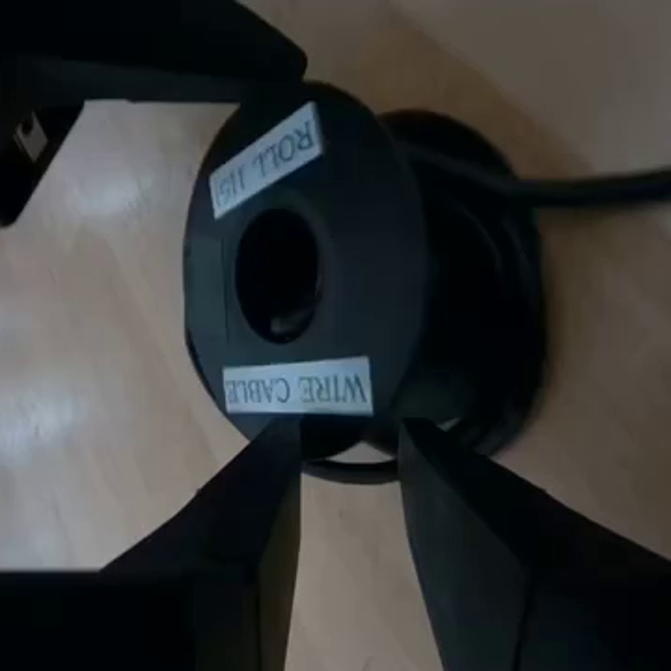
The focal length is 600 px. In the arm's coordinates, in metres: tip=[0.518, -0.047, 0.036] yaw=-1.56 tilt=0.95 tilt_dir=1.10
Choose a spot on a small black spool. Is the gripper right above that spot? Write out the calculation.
Small black spool: pixel (371, 260)
Going straight down, the gripper lands at: (359, 445)
Error right in the image ≈ 0.011 m
Error up in the image ≈ 0.031 m
Image right, in the arm's axes = (cos(yaw), sin(yaw)) = (cos(-1.56), sin(-1.56)) = (0.011, -1.000)
Image up, in the arm's axes = (-sin(yaw), cos(yaw)) = (1.000, 0.011)
Move = error right × image right + error up × image up = 0.011 × (0.011, -1.000) + 0.031 × (1.000, 0.011) = (0.031, -0.011) m
New position = tip + move = (0.518, -0.047) + (0.031, -0.011) = (0.549, -0.058) m
Length of the move = √(0.031² + (-0.011)²) = 0.033 m
Lined up (within 0.02 m)? 0.033 ≥ 0.02, so no
